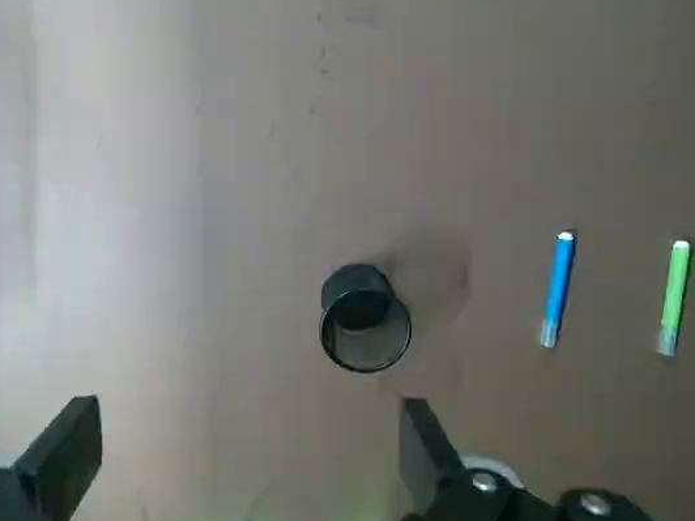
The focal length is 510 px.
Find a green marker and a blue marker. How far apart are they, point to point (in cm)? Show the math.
Green marker: at (673, 298), depth ≈ 56.0 cm
Blue marker: at (565, 246), depth ≈ 56.1 cm
Gap in the image plane ≈ 13.4 cm
Depth gap = 56.1 - 56.0 = 0.1 cm
Straight-line distance = √(gap in the image plane² + depth gap²) = √(13.4² + 0.1²) = 13.4 cm
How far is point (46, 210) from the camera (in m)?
0.595
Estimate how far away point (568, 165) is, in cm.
54.6
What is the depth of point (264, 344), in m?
0.611
